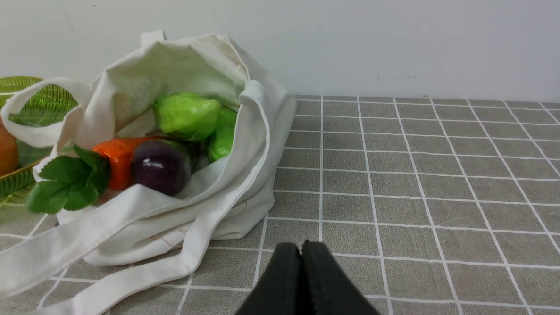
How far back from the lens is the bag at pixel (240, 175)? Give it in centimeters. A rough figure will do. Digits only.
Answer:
34
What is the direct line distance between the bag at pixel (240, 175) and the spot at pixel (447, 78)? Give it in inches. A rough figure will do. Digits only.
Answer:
15
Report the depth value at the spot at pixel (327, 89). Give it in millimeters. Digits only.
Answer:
594
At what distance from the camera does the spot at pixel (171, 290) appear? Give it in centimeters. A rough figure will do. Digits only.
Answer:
32
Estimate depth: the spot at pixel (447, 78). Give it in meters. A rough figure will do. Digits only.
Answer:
0.58
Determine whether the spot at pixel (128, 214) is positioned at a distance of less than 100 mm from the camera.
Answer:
no
